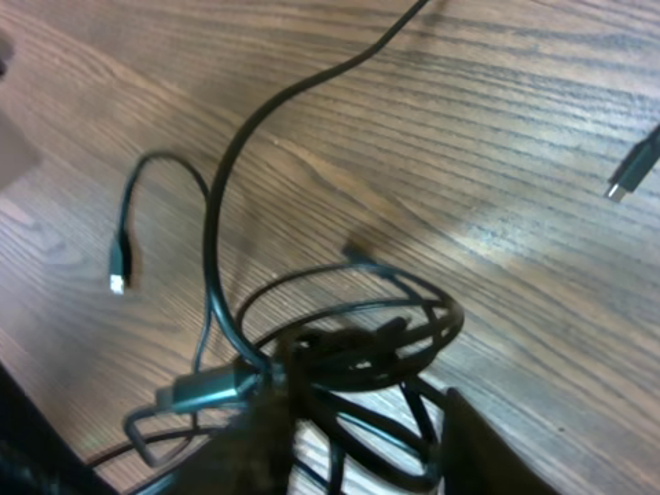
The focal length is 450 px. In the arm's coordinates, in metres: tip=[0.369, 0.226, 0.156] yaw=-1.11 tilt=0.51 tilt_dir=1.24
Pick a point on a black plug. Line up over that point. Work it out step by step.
Black plug: pixel (121, 248)
Where the gripper would land: (481, 288)
Offset right in the picture ≈ -0.282 m
Offset up in the picture ≈ 0.012 m
Picture right, in the arm's axes = (cos(yaw), sin(yaw)) = (cos(-1.11), sin(-1.11)) = (0.445, -0.896)
Picture up, in the arm's axes = (-sin(yaw), cos(yaw)) = (0.896, 0.445)
Move = offset right × picture right + offset up × picture up = -0.282 × (0.445, -0.896) + 0.012 × (0.896, 0.445) = (-0.115, 0.258) m
Target = tip + move = (0.369, 0.226) + (-0.115, 0.258) = (0.254, 0.484) m
Distance to move = √((-0.115)² + 0.258²) = 0.282 m
Lined up already (within 0.02 m)? 0.282 ≥ 0.02, so no
